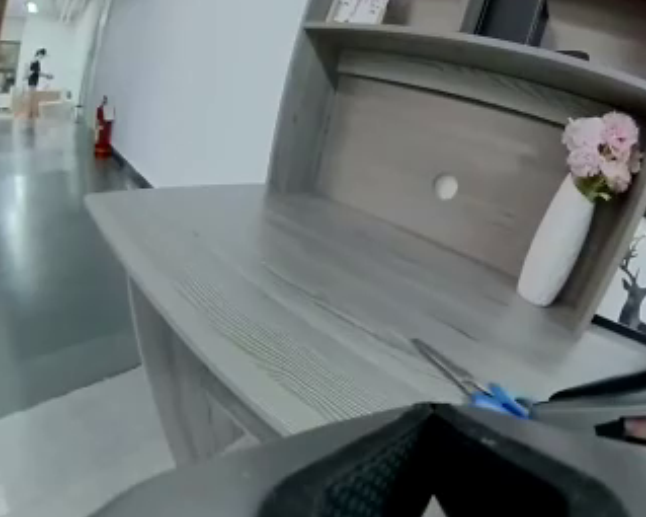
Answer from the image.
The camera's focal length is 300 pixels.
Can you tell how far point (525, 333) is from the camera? 11.8 inches
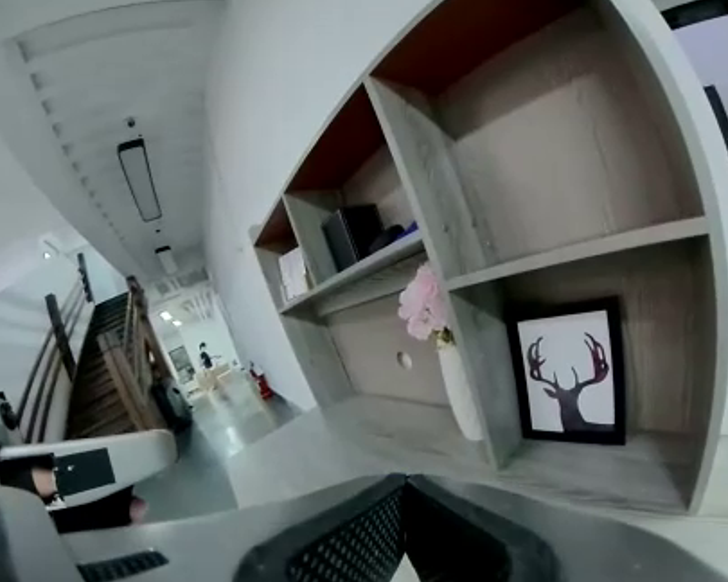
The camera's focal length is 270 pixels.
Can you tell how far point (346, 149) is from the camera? 18.3 inches
